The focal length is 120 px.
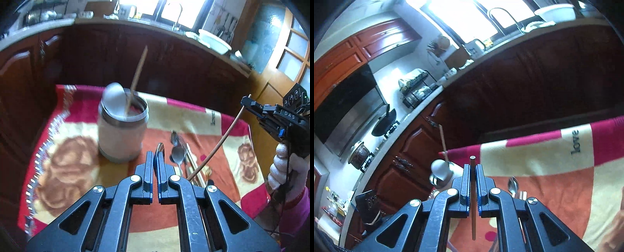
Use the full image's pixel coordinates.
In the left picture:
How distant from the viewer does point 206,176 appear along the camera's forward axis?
11.48 inches

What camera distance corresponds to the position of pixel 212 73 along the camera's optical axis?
3.028 feet

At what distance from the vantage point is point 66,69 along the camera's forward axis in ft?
2.436

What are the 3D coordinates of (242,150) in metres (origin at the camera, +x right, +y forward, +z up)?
(0.400, 0.419, -0.107)

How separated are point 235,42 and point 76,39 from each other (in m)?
1.688

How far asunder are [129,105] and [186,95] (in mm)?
998

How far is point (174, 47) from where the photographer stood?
2.517 feet

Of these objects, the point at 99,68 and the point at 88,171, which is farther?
the point at 99,68

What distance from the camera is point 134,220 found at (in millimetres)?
176

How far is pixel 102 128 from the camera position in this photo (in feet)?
0.622

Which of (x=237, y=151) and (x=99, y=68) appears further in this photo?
(x=99, y=68)

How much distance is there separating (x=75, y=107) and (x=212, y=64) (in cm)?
106.0

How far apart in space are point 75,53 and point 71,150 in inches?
36.79

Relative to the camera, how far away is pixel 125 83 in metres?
1.001

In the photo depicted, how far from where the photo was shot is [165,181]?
0.256ft

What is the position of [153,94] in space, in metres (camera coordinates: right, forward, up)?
(0.000, 1.101, 0.305)

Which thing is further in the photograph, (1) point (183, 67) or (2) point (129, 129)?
(1) point (183, 67)

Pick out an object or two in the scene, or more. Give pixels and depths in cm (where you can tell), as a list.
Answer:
- pale cylindrical holder (122, 134): 18.7 cm
- white spoon (114, 97): 19.1 cm
- metal spoon (160, 148)
